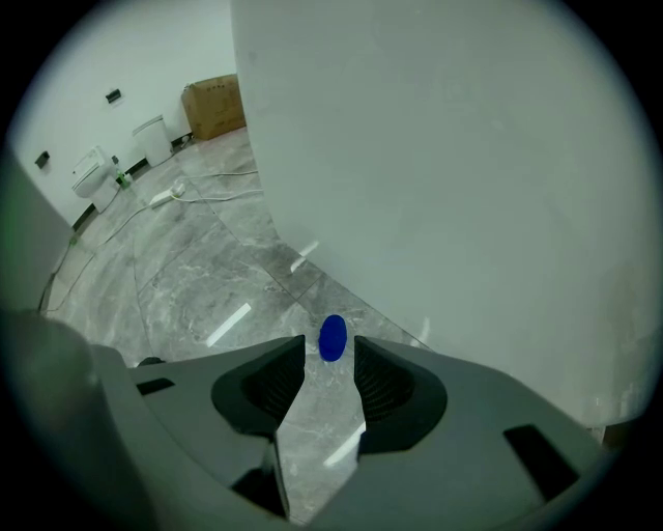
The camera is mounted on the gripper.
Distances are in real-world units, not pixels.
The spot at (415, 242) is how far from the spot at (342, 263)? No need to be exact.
16 cm
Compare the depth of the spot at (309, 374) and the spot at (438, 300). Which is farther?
the spot at (309, 374)
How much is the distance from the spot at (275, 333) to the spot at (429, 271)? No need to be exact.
32 cm
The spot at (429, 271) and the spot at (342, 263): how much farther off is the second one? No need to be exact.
13 cm
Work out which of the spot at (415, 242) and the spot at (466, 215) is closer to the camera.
the spot at (466, 215)
